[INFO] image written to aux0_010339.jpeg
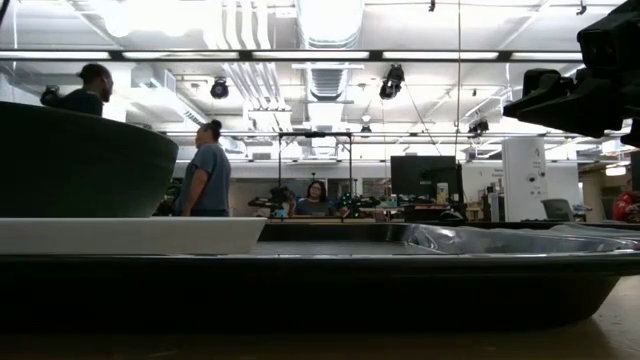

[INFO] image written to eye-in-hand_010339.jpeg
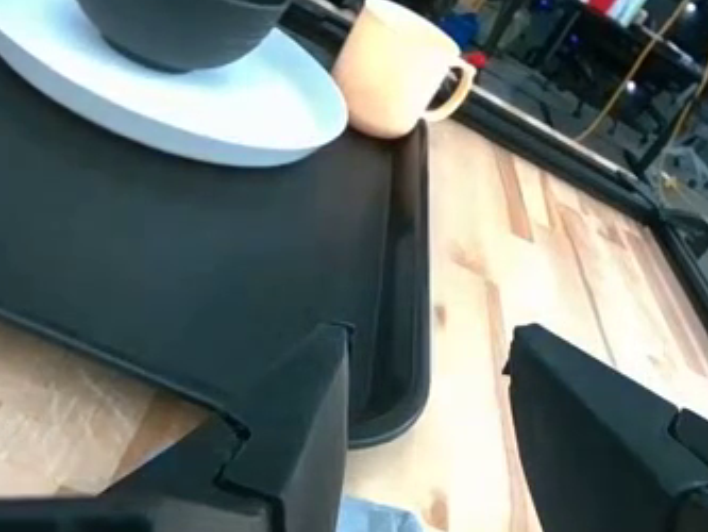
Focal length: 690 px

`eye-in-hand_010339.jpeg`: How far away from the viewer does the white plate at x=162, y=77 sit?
45.8cm

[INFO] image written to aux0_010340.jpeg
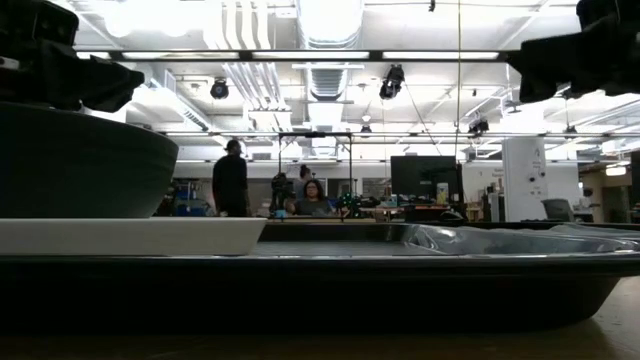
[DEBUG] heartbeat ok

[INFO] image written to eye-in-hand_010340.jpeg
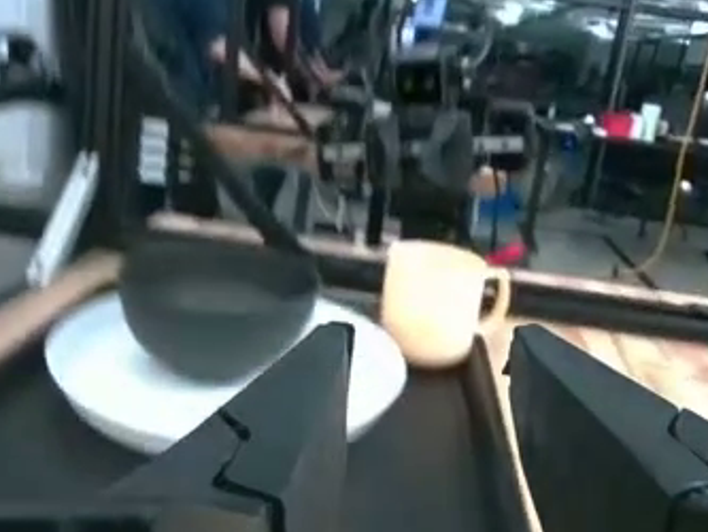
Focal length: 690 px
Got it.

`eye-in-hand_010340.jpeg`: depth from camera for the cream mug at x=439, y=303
57.8cm

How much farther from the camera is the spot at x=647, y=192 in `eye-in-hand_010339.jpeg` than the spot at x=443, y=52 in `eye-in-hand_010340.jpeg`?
22.0cm

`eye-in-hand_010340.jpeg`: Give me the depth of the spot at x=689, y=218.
420.2cm

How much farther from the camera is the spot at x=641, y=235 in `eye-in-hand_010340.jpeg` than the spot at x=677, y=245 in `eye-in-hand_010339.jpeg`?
354.6cm

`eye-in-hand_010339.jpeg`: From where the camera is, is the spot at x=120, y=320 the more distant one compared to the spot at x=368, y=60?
no

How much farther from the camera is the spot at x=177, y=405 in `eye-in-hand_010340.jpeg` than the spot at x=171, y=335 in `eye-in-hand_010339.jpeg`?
17.6cm

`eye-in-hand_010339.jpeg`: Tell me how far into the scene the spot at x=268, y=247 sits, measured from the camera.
38.7cm

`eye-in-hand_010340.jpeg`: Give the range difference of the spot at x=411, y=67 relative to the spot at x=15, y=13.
-313.9cm

